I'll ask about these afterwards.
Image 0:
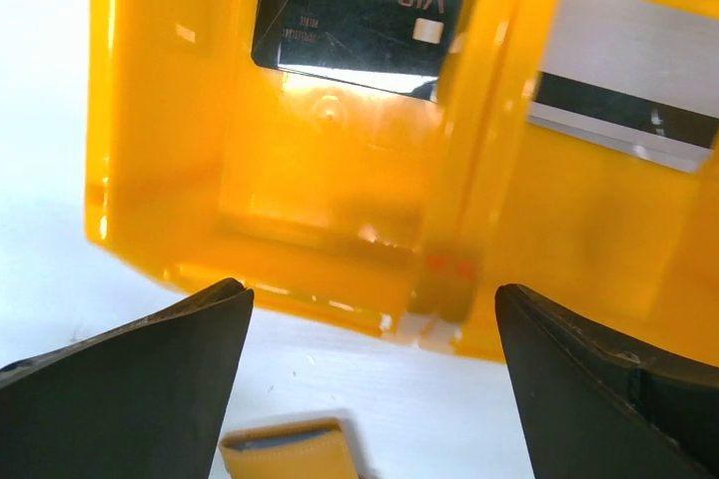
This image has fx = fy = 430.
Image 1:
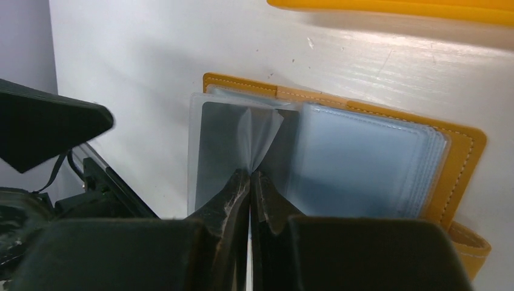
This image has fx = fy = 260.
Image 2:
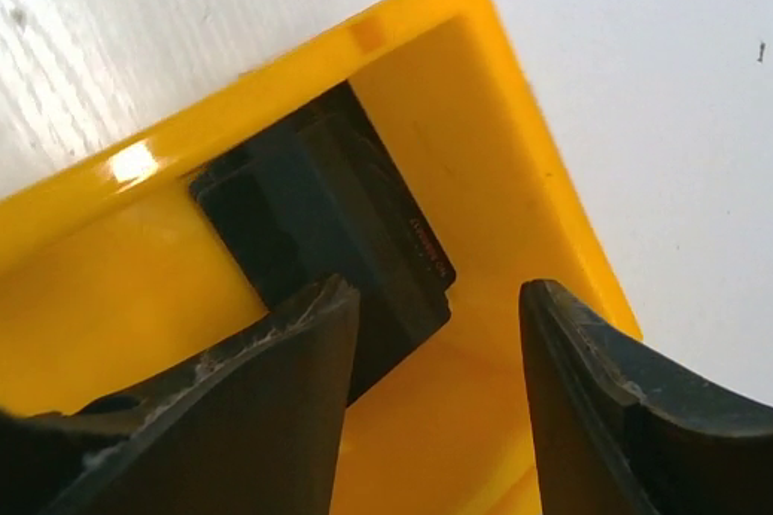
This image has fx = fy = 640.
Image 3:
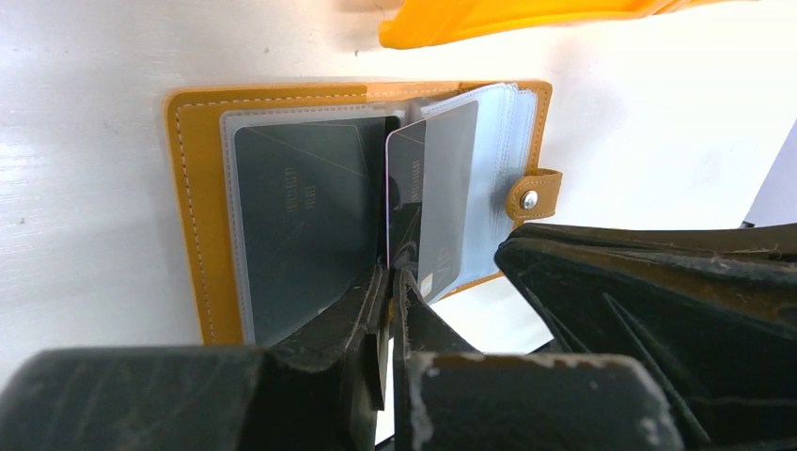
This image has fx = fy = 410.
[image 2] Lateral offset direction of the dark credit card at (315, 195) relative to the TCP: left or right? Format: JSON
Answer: {"answer": "left"}
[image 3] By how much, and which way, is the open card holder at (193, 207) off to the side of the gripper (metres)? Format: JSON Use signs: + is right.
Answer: {"right_m": -0.053}
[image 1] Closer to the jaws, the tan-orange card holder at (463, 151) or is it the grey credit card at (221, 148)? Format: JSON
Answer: {"answer": "grey credit card"}
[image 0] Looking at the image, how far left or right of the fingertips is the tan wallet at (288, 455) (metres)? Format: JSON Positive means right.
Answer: {"right_m": -0.048}
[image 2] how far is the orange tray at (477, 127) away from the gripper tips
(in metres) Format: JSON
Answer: {"answer_m": 0.047}
